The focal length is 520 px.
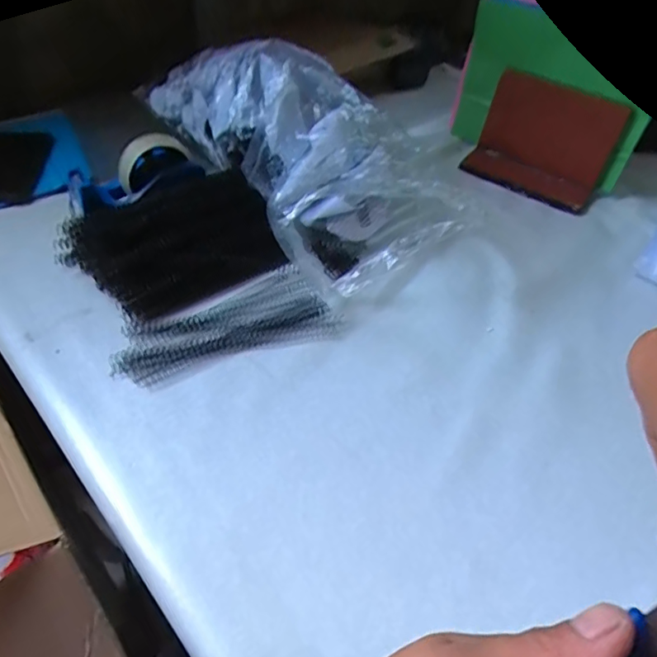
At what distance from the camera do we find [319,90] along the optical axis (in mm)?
577

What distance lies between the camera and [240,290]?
22.99 inches

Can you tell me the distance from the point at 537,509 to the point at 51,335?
0.503 metres

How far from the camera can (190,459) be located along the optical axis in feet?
1.452

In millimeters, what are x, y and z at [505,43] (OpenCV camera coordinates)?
(270, -435, 791)

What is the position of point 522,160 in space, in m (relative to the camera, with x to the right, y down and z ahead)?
(0.311, -0.269, 0.832)

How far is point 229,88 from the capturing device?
0.655 metres

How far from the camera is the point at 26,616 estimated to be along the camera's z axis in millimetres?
471

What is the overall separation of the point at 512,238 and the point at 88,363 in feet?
1.786

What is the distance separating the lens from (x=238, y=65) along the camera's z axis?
64.4cm

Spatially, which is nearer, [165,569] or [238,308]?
[165,569]

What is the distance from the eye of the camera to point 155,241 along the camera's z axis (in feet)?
1.791

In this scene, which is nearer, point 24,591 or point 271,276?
point 24,591

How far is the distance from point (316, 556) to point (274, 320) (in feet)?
0.840

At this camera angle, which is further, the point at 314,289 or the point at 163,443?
the point at 314,289

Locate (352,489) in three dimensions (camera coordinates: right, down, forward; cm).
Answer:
(2.0, 13.4, 43.3)

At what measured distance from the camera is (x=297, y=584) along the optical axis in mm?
381

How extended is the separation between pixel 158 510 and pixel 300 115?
44.2 centimetres

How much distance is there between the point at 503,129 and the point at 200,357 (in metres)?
0.604

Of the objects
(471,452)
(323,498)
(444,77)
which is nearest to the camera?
(323,498)

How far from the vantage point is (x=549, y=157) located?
0.801 m

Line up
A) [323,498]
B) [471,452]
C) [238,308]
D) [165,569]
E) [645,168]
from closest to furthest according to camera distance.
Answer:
1. [165,569]
2. [323,498]
3. [471,452]
4. [238,308]
5. [645,168]

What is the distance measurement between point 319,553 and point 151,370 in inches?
9.32
